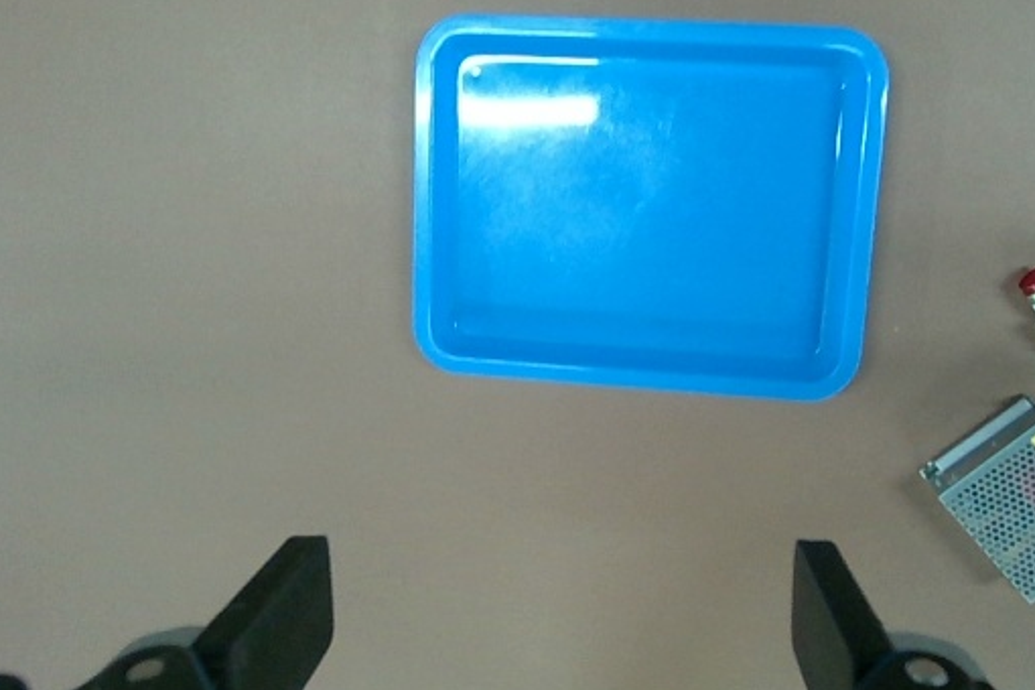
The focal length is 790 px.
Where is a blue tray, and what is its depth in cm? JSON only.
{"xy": [648, 191], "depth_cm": 59.1}
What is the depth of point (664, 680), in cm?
65.5
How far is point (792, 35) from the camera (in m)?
0.537
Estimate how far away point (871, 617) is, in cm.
12.1
